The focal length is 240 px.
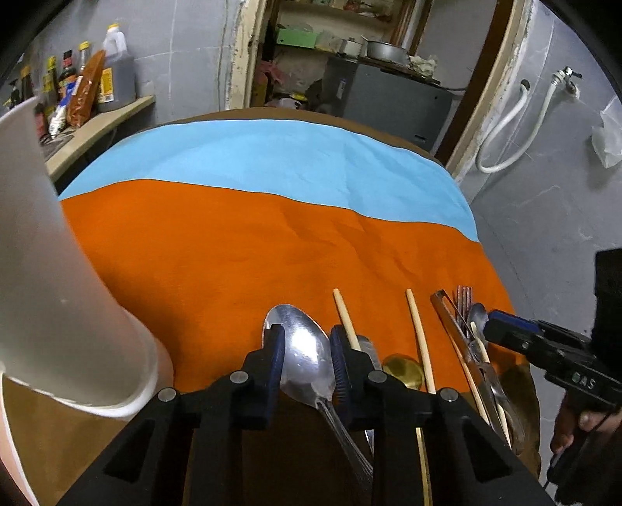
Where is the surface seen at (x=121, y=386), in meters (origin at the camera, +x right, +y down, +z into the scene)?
(-0.071, 0.044, 0.063)

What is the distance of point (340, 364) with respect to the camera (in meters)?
0.09

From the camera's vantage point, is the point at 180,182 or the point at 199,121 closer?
the point at 180,182

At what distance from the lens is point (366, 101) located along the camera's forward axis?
2.478ft

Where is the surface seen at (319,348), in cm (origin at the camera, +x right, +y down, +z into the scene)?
(0.6, 3.9, 11.8)

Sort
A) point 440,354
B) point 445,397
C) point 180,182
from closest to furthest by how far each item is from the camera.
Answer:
point 445,397 < point 440,354 < point 180,182

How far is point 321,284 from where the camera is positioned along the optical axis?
150 mm

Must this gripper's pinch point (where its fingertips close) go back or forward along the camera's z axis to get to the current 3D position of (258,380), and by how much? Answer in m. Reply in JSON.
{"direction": "back", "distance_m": 0.050}

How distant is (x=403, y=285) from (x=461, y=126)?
77.1 cm

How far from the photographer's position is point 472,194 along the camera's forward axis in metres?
0.68

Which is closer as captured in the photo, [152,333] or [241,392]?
[241,392]

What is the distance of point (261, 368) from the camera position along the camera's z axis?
0.09 metres

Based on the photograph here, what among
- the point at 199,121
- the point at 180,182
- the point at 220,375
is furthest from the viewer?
the point at 199,121

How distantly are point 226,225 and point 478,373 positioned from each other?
20.9cm

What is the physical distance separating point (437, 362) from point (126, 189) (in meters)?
0.27

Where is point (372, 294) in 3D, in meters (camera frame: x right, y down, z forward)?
(0.043, 0.015, 0.154)

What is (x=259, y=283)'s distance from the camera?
141 millimetres

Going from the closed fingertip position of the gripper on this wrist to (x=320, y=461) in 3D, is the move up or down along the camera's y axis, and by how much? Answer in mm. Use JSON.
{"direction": "down", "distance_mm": 57}

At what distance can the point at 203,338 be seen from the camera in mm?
117

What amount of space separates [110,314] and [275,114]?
0.32 m

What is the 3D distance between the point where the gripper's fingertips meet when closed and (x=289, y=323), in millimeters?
13

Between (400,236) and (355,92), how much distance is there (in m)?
0.85

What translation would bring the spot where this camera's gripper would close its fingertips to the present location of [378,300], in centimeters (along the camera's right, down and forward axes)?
(4.7, -1.5, 2.2)

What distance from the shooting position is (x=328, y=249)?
167mm

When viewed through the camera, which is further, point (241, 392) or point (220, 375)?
point (220, 375)

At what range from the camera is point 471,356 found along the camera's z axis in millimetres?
133

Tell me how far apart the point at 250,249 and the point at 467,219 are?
275 millimetres
